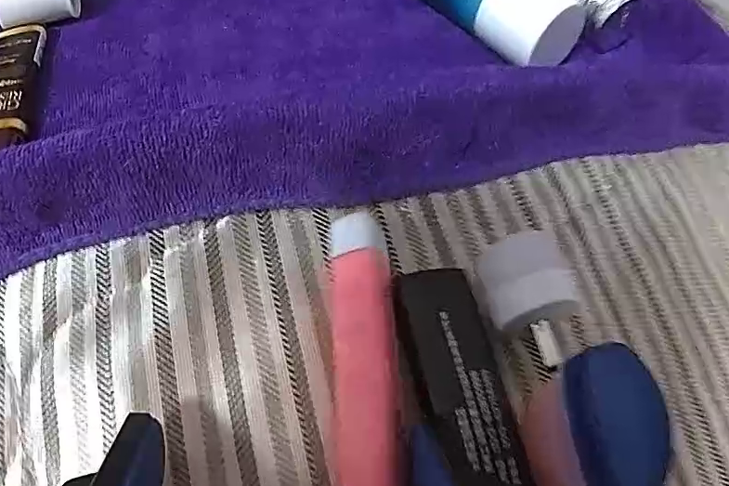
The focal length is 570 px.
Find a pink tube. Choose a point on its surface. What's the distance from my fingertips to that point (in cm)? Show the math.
Where the fingertips would meet: pixel (285, 431), depth ≈ 13.1 cm
Pink tube: pixel (358, 288), depth ≈ 13.8 cm
Ahead = object depth - fingertip depth = 13.8 - 13.1 = 0.7 cm
Right of the fingertips ≈ 1.8 cm
Down from the fingertips ≈ -3.3 cm
Straight-line distance = √(ahead² + right² + down²) = √(0.7² + 1.8² + (-3.3)²) = 3.8 cm
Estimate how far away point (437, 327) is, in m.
0.133
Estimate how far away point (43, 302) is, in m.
0.147
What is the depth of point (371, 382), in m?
0.126
